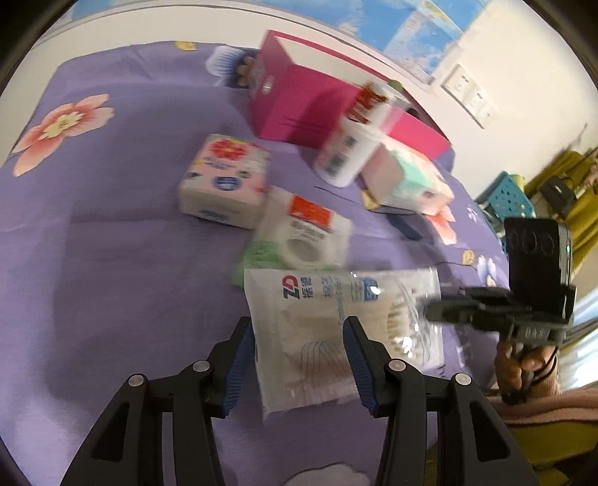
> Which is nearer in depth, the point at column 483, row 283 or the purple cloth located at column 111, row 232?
purple cloth located at column 111, row 232
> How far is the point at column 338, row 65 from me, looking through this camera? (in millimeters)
266
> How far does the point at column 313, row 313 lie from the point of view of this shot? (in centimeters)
12.3
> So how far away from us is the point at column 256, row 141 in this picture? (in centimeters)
20.9
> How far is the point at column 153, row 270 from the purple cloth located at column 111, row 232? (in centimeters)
4.3
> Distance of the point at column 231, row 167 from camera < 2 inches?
No.
